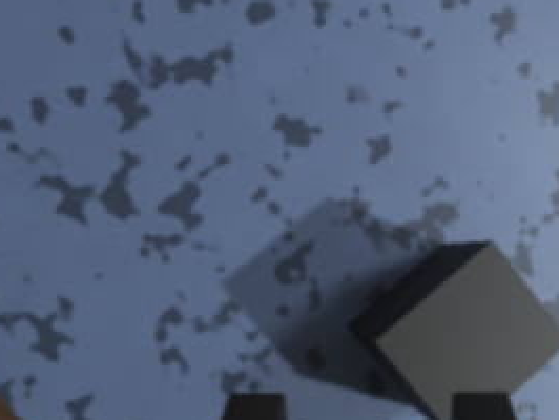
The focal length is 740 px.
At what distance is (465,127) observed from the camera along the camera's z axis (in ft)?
0.69

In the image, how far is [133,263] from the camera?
200 mm

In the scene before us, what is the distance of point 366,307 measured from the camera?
0.20 meters

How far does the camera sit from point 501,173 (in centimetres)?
20.9

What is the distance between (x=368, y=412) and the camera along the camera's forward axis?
20.2cm

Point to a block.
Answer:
[459, 328]
